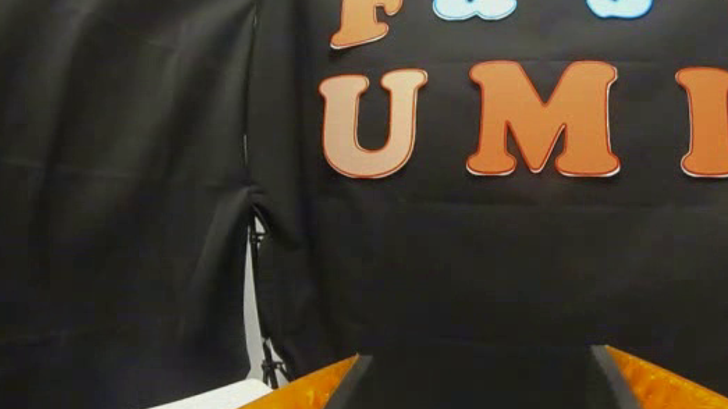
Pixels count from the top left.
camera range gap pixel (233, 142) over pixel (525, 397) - 29 cm
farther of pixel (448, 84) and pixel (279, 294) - pixel (279, 294)
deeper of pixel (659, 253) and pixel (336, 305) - pixel (336, 305)
